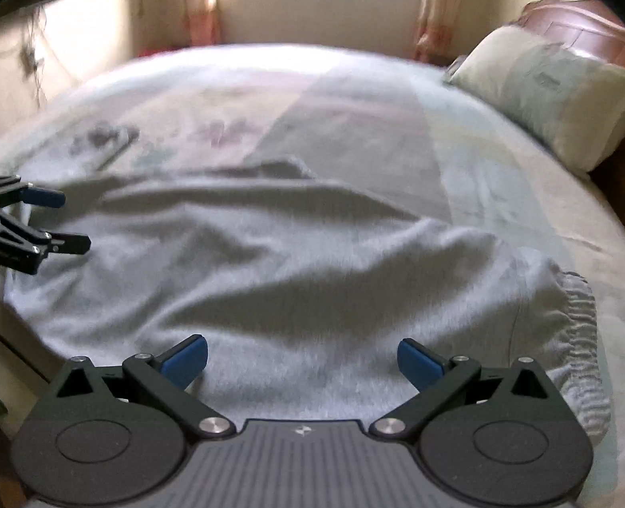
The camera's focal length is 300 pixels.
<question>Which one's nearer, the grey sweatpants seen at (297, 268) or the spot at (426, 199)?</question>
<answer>The grey sweatpants seen at (297, 268) is closer.</answer>
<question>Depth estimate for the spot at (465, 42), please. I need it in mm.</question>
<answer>About 1509 millimetres.</answer>
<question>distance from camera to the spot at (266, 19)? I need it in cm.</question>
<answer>The camera is 175.7 centimetres from the spot at (266, 19).</answer>
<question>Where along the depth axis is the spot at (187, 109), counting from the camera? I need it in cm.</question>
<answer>The spot at (187, 109) sits about 46.2 centimetres away.</answer>
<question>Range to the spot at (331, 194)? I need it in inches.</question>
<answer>Somewhere near 10.0 inches.</answer>
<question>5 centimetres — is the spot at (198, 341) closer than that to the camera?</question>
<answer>Nope</answer>
